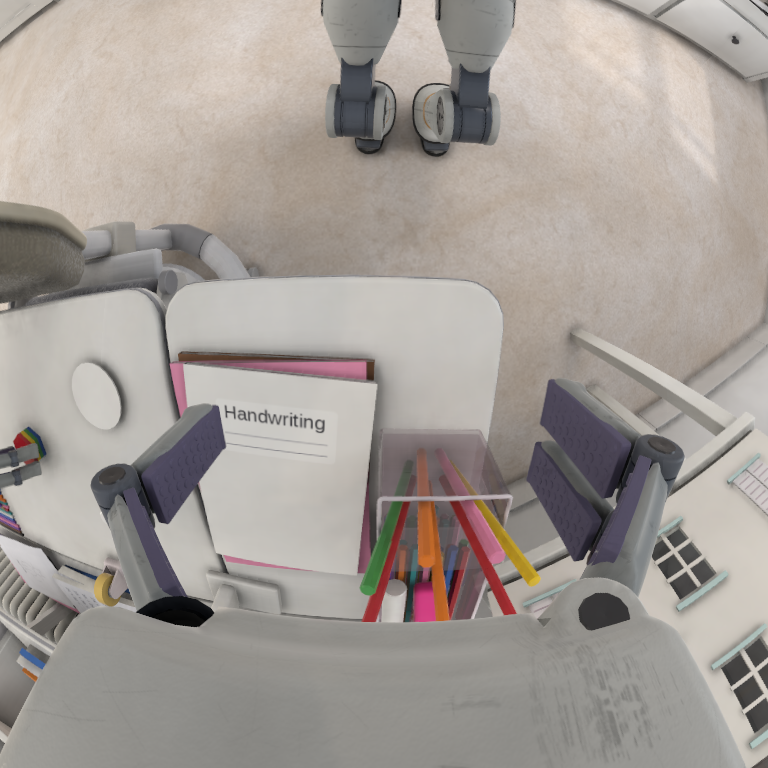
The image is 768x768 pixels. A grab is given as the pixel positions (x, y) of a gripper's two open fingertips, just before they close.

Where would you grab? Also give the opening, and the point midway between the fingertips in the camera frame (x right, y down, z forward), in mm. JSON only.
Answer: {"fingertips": [[98, 357], [117, 429]], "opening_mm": 90, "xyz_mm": [-317, 13, 330]}

